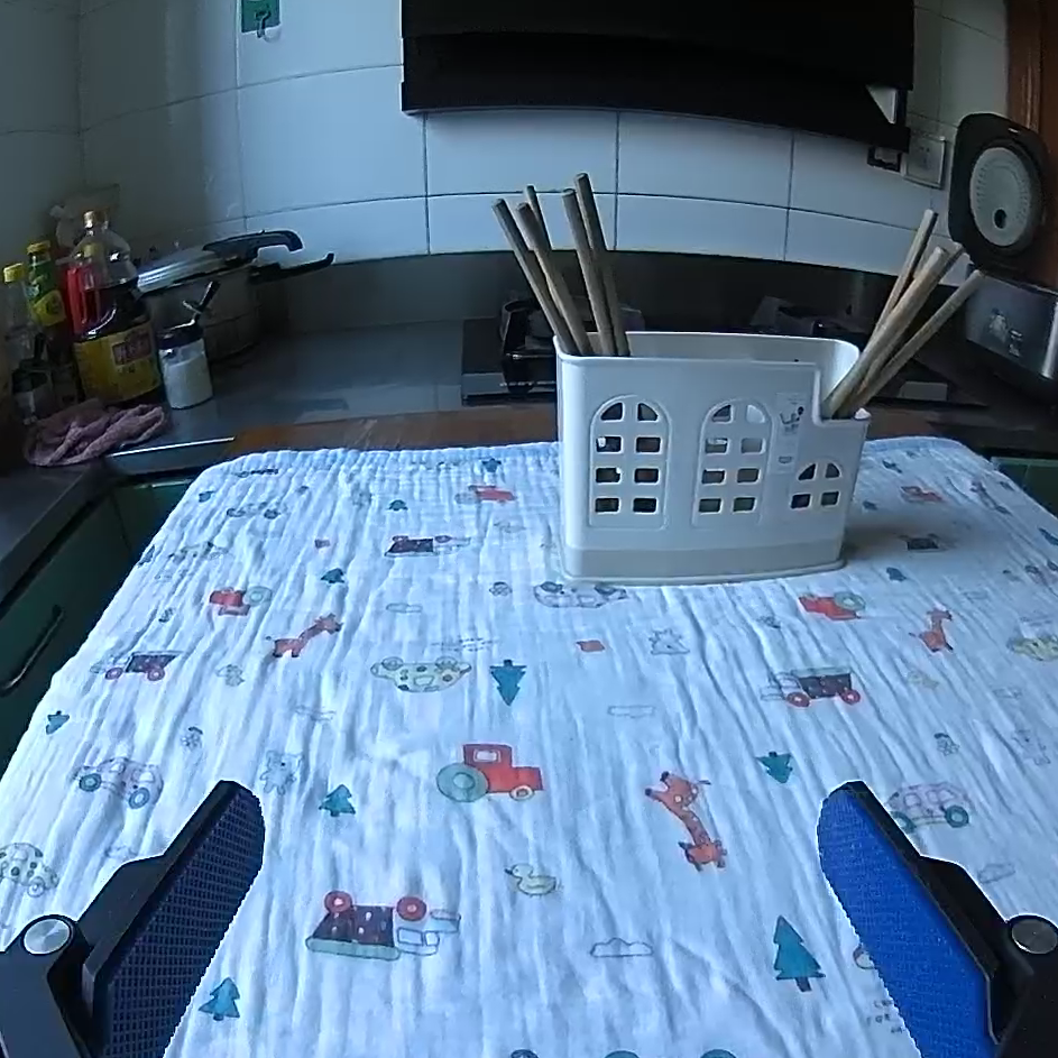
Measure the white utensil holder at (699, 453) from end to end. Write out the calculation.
True span ≈ 15.7 cm
Opposite edges: (711, 333), (715, 581)
Apparent span = sqrt((715 - 711)^2 + (581 - 333)^2) = 248 px
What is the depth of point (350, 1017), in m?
0.202
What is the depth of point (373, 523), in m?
0.498
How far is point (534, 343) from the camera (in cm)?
90.9
